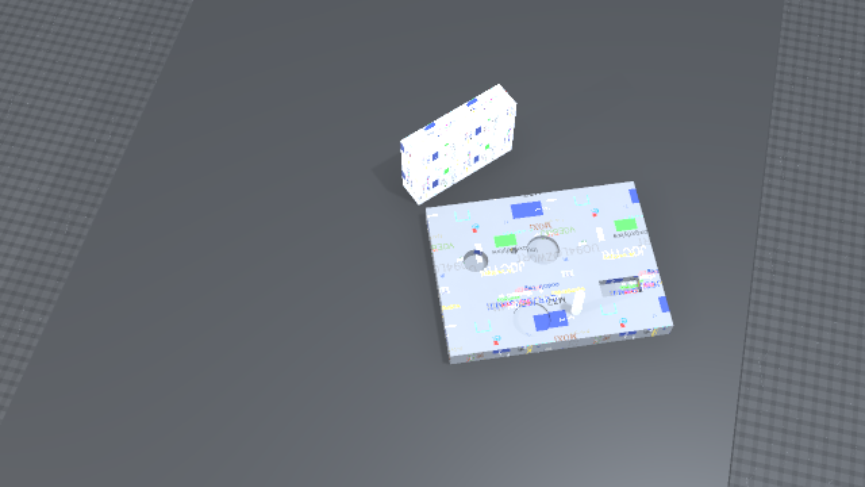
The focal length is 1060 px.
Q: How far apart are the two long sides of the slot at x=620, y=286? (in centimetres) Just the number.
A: 1.8
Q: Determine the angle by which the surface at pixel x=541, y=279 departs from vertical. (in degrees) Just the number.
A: 90
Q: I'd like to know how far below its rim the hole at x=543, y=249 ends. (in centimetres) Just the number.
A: 0.6
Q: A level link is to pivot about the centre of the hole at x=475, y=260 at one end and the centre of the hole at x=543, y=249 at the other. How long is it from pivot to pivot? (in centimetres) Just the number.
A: 6.9
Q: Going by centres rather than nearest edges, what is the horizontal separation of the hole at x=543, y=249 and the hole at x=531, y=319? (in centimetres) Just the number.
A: 7.7
